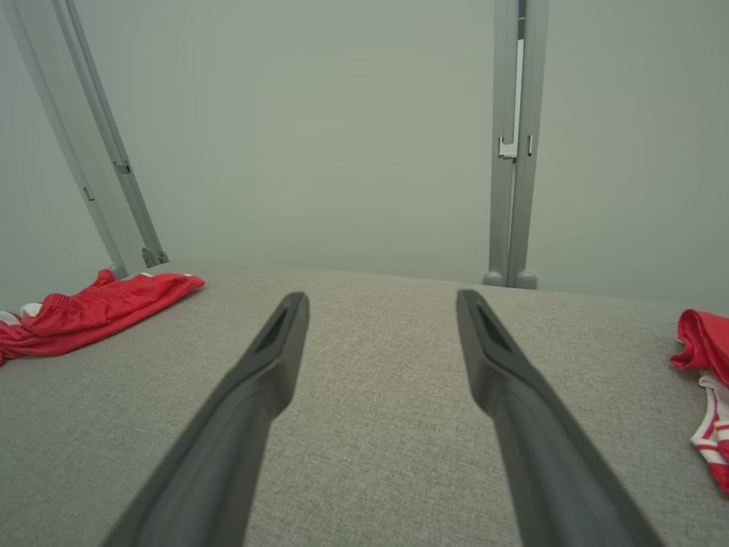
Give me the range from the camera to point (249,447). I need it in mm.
~69 mm
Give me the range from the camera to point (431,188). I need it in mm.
~696 mm
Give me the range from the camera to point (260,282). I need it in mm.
~512 mm
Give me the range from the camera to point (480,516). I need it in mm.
~211 mm
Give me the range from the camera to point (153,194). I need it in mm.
~962 mm
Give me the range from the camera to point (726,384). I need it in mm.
~240 mm
